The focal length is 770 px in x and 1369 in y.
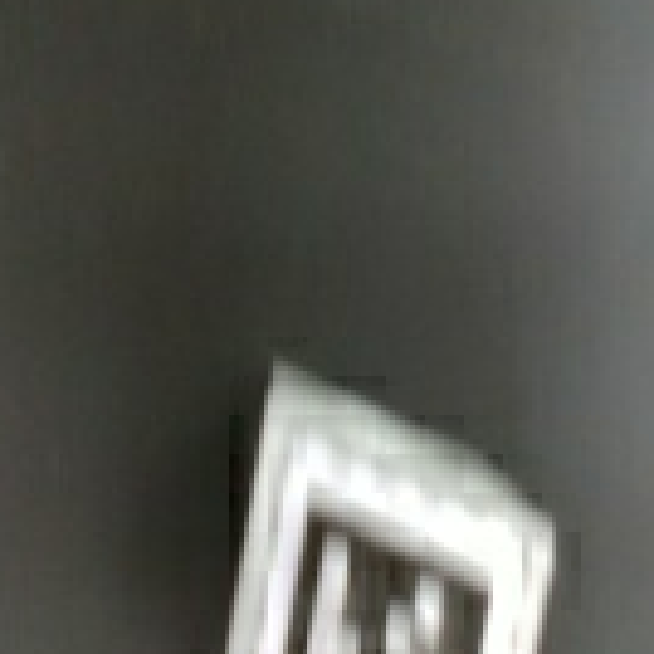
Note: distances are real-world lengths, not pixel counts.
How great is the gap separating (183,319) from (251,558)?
0.033m

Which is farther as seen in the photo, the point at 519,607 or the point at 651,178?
the point at 651,178

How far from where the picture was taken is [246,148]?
4.17 inches

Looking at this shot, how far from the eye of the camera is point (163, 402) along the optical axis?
0.349 feet

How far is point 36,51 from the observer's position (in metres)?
0.105

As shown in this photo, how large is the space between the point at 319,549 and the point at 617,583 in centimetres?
5.3

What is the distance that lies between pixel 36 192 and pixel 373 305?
0.151ft

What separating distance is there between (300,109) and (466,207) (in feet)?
0.079

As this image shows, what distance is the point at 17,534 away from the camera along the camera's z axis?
106mm

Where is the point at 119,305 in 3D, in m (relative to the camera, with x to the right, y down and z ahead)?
(-0.028, -0.002, 0.106)

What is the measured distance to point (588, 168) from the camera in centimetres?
10.7

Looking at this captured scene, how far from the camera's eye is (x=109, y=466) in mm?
106

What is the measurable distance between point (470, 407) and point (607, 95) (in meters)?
0.031

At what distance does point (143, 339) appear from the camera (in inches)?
4.18

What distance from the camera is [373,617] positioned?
7.9 cm

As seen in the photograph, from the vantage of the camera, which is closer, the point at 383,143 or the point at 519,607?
the point at 519,607

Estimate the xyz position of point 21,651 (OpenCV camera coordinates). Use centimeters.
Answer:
(-4.2, 2.5, 10.7)

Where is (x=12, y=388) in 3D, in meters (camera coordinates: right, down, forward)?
(-0.042, 0.005, 0.106)

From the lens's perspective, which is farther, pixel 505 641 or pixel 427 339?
pixel 427 339

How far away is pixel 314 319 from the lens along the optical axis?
10.7 centimetres

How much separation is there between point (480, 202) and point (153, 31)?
0.046 metres
